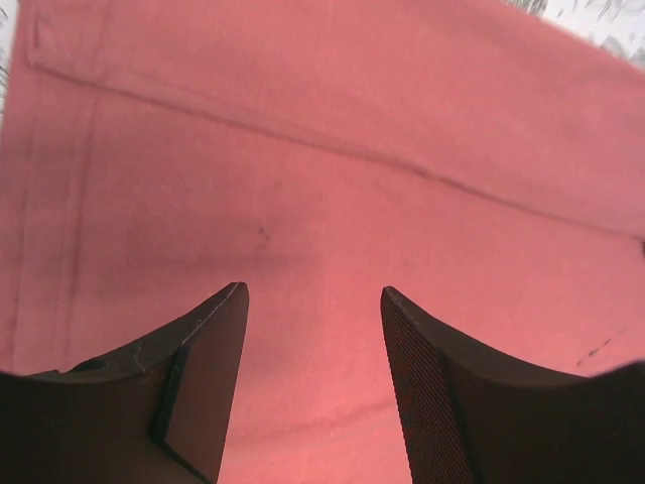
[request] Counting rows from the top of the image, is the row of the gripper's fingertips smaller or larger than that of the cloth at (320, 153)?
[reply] Larger.
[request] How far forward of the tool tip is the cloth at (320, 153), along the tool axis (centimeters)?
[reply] 8.3cm.
